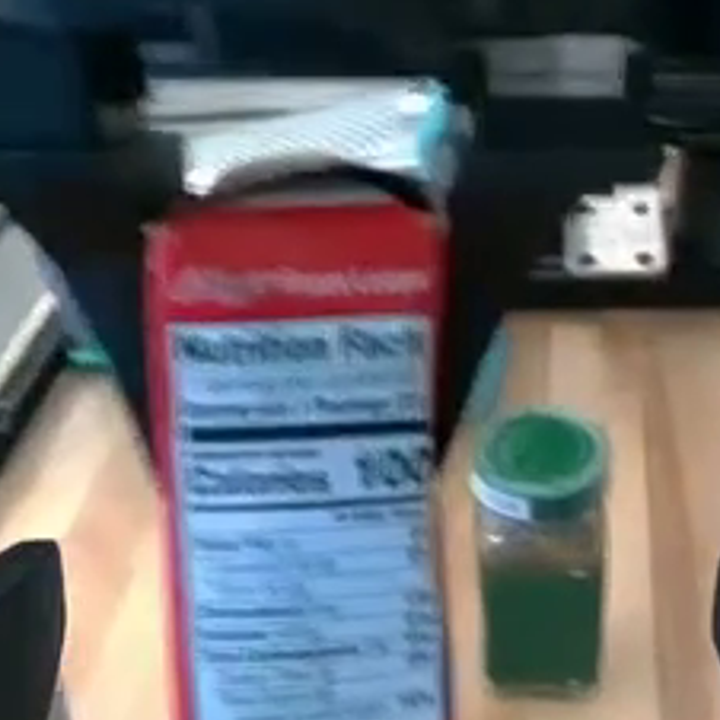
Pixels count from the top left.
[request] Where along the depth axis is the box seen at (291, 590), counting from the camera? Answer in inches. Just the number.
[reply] 5.7
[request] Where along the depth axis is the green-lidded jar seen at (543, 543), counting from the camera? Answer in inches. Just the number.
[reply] 13.0
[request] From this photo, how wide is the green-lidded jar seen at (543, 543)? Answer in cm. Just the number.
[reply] 4.0
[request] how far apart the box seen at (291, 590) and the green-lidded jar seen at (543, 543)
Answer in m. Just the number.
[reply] 0.201
